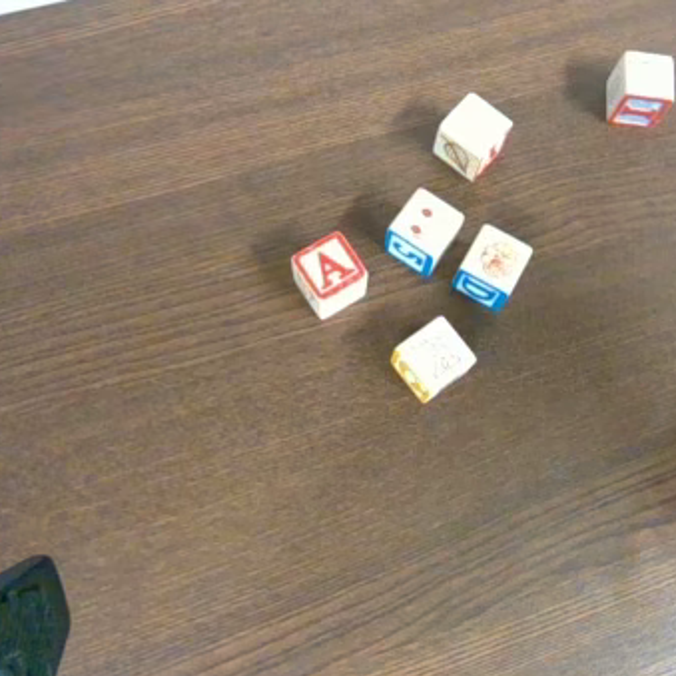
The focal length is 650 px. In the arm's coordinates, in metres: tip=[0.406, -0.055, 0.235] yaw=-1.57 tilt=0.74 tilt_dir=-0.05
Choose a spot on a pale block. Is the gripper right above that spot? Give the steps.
Pale block: pixel (431, 359)
Where the gripper would land: (357, 559)
Gap right in the image ≈ 0.035 m
Gap up in the image ≈ 0.099 m
Image right, in the arm's axes = (cos(yaw), sin(yaw)) = (cos(-1.57), sin(-1.57)) = (0.001, -1.000)
Image up, in the arm's axes = (-sin(yaw), cos(yaw)) = (1.000, 0.001)
Move = gap right × image right + gap up × image up = 0.035 × (0.001, -1.000) + 0.099 × (1.000, 0.001) = (0.099, -0.035) m
Target = tip + move = (0.406, -0.055) + (0.099, -0.035) = (0.505, -0.090) m
Length of the move = √(0.099² + (-0.035)²) = 0.105 m
Lined up (within 0.02 m)? 0.105 ≥ 0.02, so no
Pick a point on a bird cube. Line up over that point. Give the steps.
Bird cube: pixel (475, 128)
Where the gripper would land: (357, 559)
Gap right in the image ≈ 0.061 m
Gap up in the image ≈ 0.237 m
Image right, in the arm's axes = (cos(yaw), sin(yaw)) = (cos(-1.57), sin(-1.57)) = (0.001, -1.000)
Image up, in the arm's axes = (-sin(yaw), cos(yaw)) = (1.000, 0.001)
Move = gap right × image right + gap up × image up = 0.061 × (0.001, -1.000) + 0.237 × (1.000, 0.001) = (0.237, -0.061) m
Target = tip + move = (0.406, -0.055) + (0.237, -0.061) = (0.643, -0.116) m
Length of the move = √(0.237² + (-0.061)²) = 0.245 m
Lined up to begin with (within 0.02 m)? 0.245 ≥ 0.02, so no
